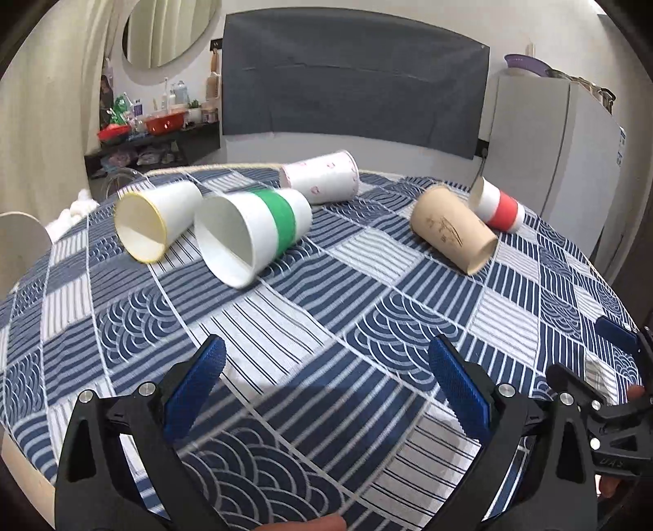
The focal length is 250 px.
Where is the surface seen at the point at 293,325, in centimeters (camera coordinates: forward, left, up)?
(16.8, 2.2, -4.0)

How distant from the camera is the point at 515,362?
0.145m

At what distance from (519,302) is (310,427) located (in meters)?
0.231

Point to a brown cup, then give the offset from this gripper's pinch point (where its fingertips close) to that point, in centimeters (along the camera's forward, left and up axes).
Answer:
[453,228], offset (9.0, -12.4, 7.2)

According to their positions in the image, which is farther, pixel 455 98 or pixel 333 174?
pixel 455 98

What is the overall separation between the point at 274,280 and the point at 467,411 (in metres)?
0.168

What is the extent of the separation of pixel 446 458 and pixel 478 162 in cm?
123.4

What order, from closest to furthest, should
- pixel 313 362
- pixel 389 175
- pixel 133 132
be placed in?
pixel 313 362 < pixel 389 175 < pixel 133 132

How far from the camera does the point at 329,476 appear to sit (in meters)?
0.090

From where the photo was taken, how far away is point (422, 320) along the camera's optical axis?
7.09 inches

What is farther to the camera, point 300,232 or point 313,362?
point 300,232

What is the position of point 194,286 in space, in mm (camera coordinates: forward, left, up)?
(188, 109, -16)

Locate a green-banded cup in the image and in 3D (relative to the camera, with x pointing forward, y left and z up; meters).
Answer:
[253, 236], at (0.163, 0.049, 0.020)

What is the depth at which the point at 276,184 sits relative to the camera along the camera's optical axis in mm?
390

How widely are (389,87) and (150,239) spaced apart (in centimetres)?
100.1

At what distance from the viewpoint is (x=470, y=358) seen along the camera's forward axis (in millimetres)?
151

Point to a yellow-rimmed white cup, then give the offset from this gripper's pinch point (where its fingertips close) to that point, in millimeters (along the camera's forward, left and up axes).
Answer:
(157,220), offset (54, 150, 76)

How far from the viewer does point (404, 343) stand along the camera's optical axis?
162 millimetres

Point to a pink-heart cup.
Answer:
(323, 179)

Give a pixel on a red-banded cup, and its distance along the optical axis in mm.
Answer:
(495, 204), 306 mm

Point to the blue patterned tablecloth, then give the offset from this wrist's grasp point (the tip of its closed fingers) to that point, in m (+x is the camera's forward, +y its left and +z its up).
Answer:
[326,310], offset (0.051, -0.001, 0.003)

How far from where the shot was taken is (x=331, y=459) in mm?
98

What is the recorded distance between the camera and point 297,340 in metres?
0.157
